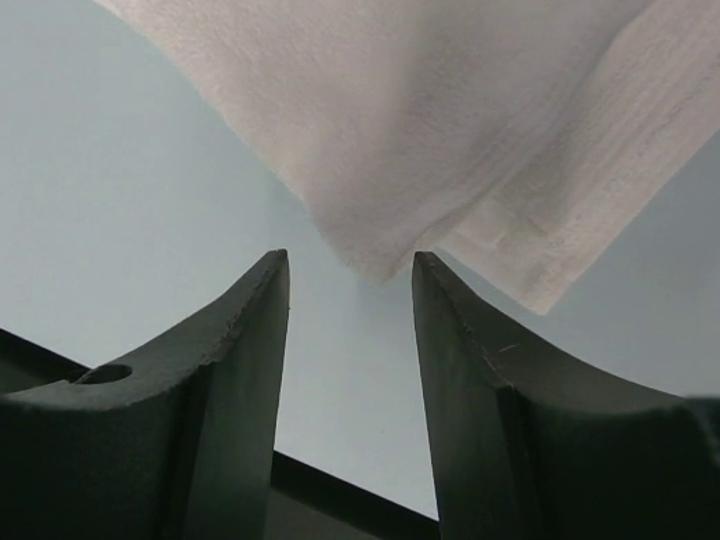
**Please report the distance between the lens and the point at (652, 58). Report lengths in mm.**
145mm.

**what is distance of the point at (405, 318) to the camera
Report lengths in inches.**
7.9in.

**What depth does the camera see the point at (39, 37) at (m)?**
0.225m.

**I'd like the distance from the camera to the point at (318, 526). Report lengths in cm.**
23.9cm.

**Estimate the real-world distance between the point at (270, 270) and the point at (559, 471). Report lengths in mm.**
86mm.

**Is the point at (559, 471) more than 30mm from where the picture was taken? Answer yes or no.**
Yes.

